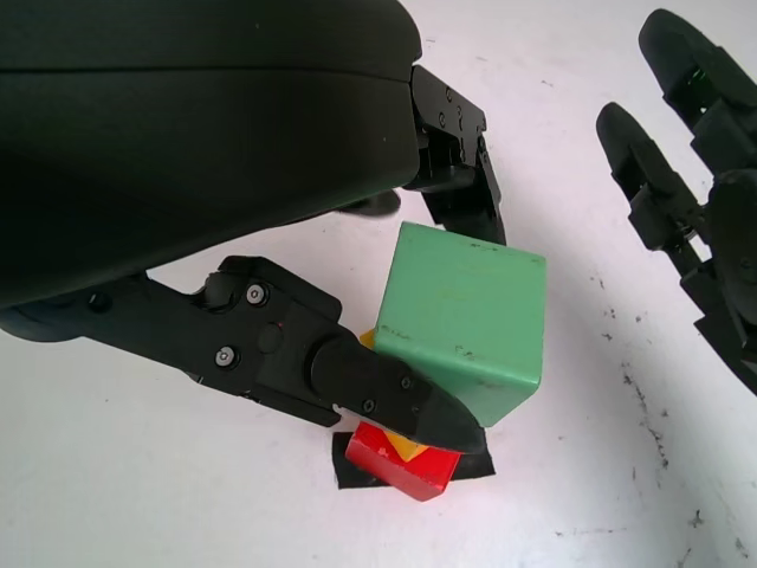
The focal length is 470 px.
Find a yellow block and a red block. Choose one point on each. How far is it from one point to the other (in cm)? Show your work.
Yellow block: pixel (406, 452), depth ~ 19.0 cm
Red block: pixel (421, 478), depth ~ 19.4 cm
Gap across the image ~ 1.4 cm
Depth gap = 19.4 - 19.0 = 0.4 cm
Total distance = sqrt(gap across the image**2 + depth gap**2) = sqrt(1.4**2 + 0.4**2) = 1.5 cm
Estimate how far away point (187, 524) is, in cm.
22.3
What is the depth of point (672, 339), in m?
0.282
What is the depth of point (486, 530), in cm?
23.5
